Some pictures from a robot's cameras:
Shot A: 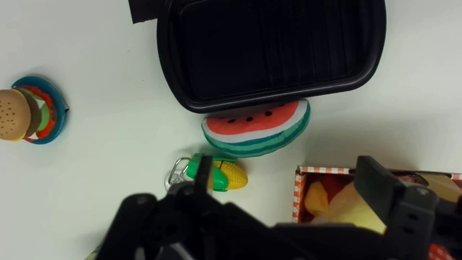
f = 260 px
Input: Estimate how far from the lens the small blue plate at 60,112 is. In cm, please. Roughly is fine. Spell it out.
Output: Thirty-eight centimetres
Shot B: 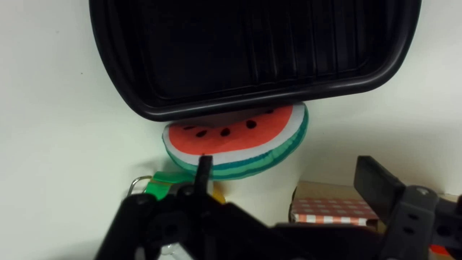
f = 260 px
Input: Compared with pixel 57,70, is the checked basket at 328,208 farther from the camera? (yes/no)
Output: No
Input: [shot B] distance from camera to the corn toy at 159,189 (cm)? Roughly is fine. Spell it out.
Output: Twenty-five centimetres
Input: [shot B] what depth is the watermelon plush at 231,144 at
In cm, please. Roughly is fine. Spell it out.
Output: Twenty-one centimetres
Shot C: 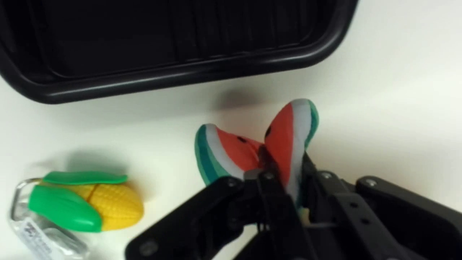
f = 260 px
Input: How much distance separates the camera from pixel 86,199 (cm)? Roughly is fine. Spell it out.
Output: Nineteen centimetres
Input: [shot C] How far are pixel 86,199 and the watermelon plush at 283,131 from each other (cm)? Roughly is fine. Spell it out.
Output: Fifteen centimetres
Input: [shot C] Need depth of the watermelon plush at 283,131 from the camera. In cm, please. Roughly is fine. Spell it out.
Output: Sixteen centimetres
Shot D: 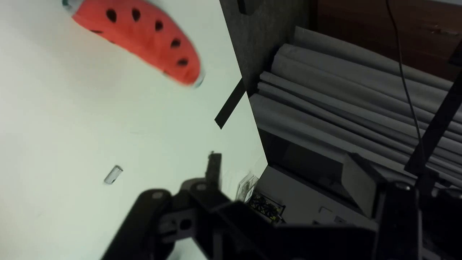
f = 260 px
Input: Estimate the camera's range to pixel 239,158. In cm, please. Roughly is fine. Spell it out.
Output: Eighty-two centimetres
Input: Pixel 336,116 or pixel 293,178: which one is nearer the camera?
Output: Pixel 336,116
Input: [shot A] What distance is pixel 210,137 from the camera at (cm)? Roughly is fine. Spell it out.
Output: Thirty-two centimetres
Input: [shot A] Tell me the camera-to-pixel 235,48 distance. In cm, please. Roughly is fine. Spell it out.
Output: Thirty-three centimetres
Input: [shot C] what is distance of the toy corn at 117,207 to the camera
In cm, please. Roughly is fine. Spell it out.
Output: Twenty centimetres
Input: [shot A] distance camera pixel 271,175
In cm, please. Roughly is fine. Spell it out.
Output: Thirty-six centimetres
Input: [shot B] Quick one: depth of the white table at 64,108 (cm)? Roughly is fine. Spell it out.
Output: Twenty-eight centimetres
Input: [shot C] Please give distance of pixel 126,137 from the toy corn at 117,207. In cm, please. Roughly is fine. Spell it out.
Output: Five centimetres
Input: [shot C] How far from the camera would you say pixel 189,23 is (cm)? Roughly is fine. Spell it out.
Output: Nineteen centimetres
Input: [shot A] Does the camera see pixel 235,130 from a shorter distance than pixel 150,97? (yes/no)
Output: Yes
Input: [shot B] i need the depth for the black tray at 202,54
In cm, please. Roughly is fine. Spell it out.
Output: Twenty-five centimetres
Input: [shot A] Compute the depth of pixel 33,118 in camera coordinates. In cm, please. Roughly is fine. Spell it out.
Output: Thirty-five centimetres
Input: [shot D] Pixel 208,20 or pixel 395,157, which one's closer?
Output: Pixel 208,20
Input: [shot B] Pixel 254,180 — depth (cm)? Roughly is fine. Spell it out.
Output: Twenty-eight centimetres
